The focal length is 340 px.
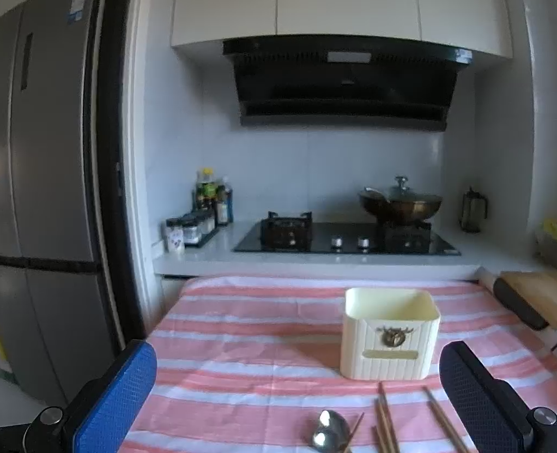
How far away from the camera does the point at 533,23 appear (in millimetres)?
772

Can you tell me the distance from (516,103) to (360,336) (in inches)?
42.33

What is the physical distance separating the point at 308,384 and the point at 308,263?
47.3 centimetres

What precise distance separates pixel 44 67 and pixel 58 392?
1379mm

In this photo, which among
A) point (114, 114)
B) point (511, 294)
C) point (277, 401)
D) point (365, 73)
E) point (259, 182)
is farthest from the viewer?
point (259, 182)

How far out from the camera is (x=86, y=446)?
0.206ft

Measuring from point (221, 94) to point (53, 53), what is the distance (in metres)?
0.787

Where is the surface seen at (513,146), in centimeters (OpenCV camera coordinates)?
(87.1, -31.5, 101.3)

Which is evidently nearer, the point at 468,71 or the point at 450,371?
the point at 450,371

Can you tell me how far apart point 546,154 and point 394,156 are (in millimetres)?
686

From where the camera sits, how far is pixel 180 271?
1018mm

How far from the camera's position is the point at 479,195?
1262 mm

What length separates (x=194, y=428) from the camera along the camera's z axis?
1.378 ft

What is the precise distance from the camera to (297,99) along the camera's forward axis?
129.1 cm

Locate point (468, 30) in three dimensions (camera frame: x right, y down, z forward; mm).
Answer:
(669, -723, 922)

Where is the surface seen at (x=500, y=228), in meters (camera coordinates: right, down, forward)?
(0.878, -0.006, 1.132)

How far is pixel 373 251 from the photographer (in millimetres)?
1059

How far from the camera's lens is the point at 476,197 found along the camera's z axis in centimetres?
127.2

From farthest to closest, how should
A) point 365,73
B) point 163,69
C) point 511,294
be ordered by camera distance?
point 365,73, point 163,69, point 511,294

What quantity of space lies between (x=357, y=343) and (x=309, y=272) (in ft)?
1.438

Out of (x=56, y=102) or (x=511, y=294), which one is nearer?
(x=511, y=294)

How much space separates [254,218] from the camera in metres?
1.549

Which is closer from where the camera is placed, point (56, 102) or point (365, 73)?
point (56, 102)
